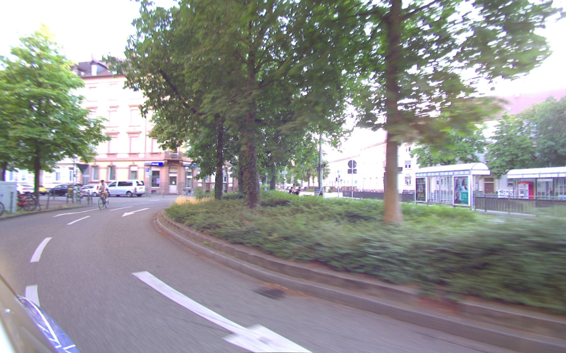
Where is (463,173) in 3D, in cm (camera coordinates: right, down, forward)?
(1149, -9, 1831)

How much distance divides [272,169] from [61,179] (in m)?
35.7

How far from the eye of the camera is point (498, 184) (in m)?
49.8

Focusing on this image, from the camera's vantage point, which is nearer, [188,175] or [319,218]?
[319,218]

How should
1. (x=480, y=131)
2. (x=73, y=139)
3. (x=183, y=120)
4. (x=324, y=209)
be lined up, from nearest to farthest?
(x=480, y=131) → (x=324, y=209) → (x=183, y=120) → (x=73, y=139)

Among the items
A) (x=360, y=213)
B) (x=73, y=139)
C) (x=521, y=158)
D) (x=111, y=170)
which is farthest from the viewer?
(x=111, y=170)

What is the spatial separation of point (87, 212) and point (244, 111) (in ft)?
42.7

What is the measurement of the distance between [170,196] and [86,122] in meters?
20.4

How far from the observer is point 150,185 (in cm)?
3867

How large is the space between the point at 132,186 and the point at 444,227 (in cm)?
3488

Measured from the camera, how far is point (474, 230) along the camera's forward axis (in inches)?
195

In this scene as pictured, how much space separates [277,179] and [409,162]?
3520cm

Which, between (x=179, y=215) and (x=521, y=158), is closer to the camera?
(x=179, y=215)

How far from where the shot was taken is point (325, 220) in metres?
8.13

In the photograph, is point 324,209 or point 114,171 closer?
point 324,209

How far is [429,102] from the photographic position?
5447 mm

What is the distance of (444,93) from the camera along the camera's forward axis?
5.59 m

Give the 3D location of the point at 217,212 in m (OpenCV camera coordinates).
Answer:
(-2.01, 1.19, 9.60)

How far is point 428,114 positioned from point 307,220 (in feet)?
12.6

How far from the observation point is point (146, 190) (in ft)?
127

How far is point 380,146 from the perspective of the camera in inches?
2329

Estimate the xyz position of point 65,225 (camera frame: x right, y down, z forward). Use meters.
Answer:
(-7.61, 1.73, 10.49)

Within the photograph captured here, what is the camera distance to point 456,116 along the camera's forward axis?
591cm
